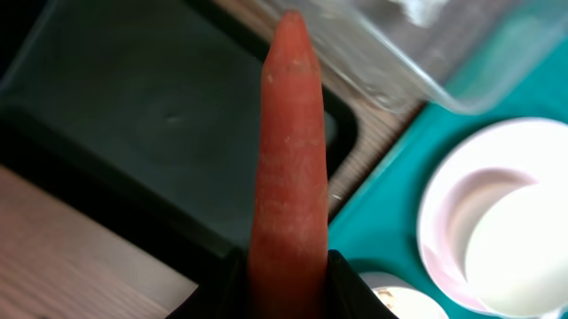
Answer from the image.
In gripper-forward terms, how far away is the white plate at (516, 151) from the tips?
around 16.8 cm
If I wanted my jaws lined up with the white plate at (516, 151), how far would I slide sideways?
21.2 cm to the right
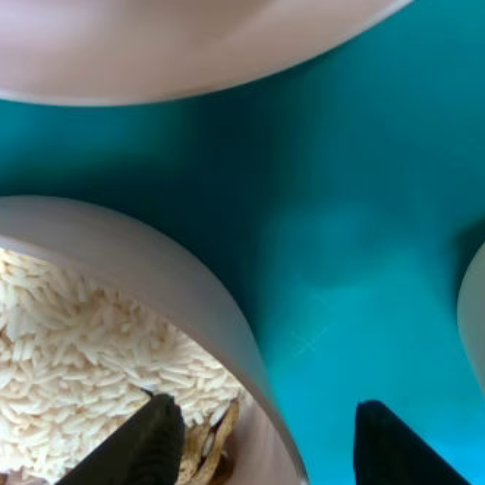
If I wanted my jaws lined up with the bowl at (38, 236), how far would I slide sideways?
3.2 cm to the left
